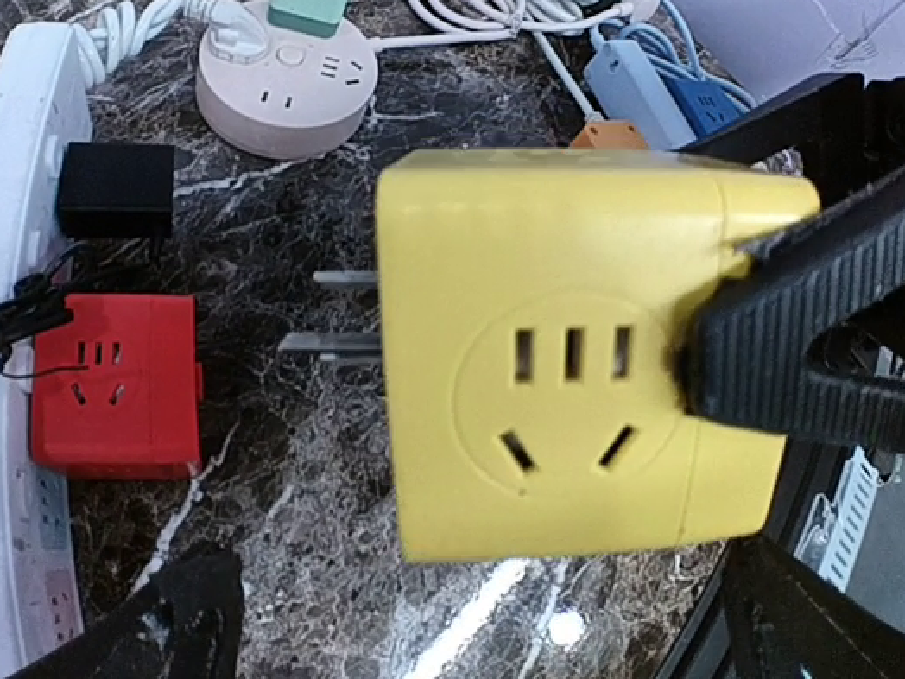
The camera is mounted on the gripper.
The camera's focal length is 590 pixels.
1. Down or up in the picture: which way must the black adapter go to end up at the yellow cube located at x=544, y=368?
down
2. is the yellow cube located at x=544, y=368 closer to the camera than the round pink socket or farther? one word please
closer
3. Is the red cube plug outside the sphere of radius 190 mm centered on the gripper fingertips?
no
4. Quick one: in the image, is the black adapter right of the yellow cube located at x=544, y=368 or left of it?
left
5. To get the yellow cube located at x=544, y=368 over to the round pink socket, would it have to go right or left in the image?
left
6. which way does the yellow cube located at x=544, y=368 move in the image to get to the round pink socket, up or down?
up
7. Is the yellow cube located at x=544, y=368 at a smaller or larger distance from the camera than the black adapter? Say closer or farther.
closer
